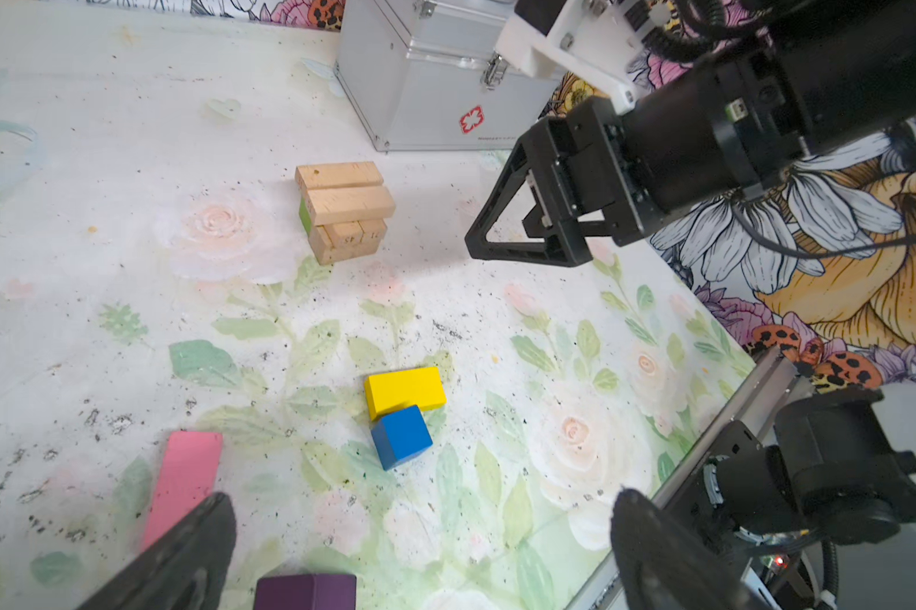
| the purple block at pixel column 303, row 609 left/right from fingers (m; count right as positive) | -0.06 |
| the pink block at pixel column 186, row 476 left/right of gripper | left |
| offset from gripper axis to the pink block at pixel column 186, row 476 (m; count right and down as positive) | [-0.14, 0.10] |
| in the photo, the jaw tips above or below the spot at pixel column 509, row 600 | above |
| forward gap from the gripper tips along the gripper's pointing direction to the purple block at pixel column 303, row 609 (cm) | 5 |
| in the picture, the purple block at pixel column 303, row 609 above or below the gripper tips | below |
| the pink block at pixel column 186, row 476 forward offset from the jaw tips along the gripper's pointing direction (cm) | 10 |
